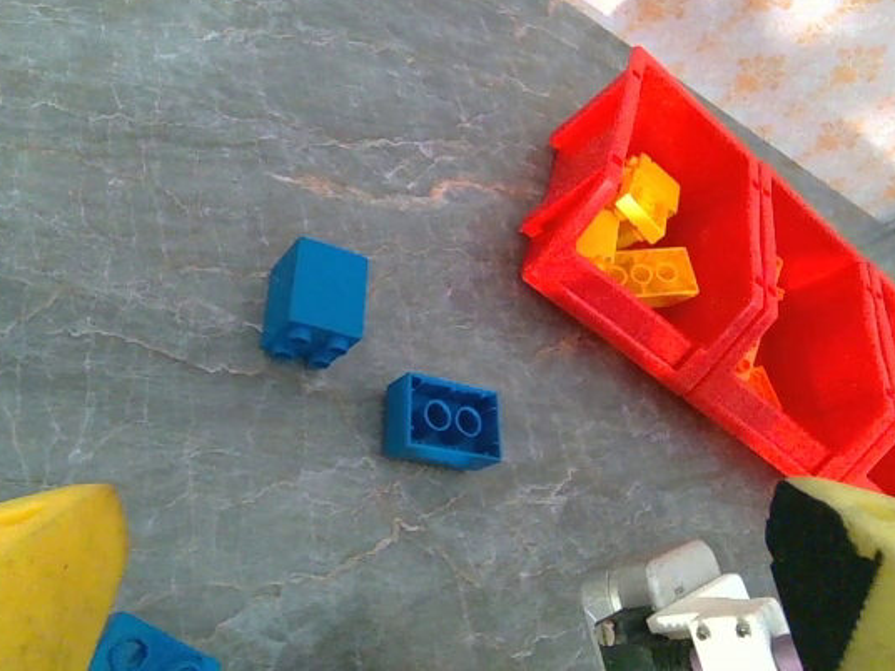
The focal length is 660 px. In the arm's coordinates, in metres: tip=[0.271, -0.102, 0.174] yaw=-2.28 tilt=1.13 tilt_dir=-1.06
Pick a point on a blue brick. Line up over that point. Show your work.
Blue brick: at (132, 645)
Spot straight below the gripper: (148, 608)
Gap right in the image ≈ -0.011 m
Gap up in the image ≈ -0.012 m
Image right, in the arm's axes = (cos(yaw), sin(yaw)) = (cos(-2.28), sin(-2.28)) = (-0.651, -0.759)
Image up, in the arm's axes = (-sin(yaw), cos(yaw)) = (0.759, -0.651)
Move = gap right × image right + gap up × image up = -0.011 × (-0.651, -0.759) + (-0.012) × (0.759, -0.651) = (-0.002, 0.016) m
Target = tip + move = (0.271, -0.102) + (-0.002, 0.016) = (0.269, -0.086) m
Length of the move = √((-0.002)² + 0.016²) = 0.016 m
Lined up already (within 0.02 m)? 0.016 < 0.02, so yes
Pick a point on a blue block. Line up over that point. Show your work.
Blue block: at (439, 421)
Spot straight below the gripper: (148, 608)
Gap right in the image ≈ 0.101 m
Gap up in the image ≈ 0.076 m
Image right, in the arm's axes = (cos(yaw), sin(yaw)) = (cos(-2.28), sin(-2.28)) = (-0.651, -0.759)
Image up, in the arm's axes = (-sin(yaw), cos(yaw)) = (0.759, -0.651)
Move = gap right × image right + gap up × image up = 0.101 × (-0.651, -0.759) + 0.076 × (0.759, -0.651) = (-0.008, -0.126) m
Target = tip + move = (0.271, -0.102) + (-0.008, -0.126) = (0.263, -0.228) m
Length of the move = √((-0.008)² + (-0.126)²) = 0.126 m
Lined up already (within 0.02 m)? 0.126 ≥ 0.02, so no
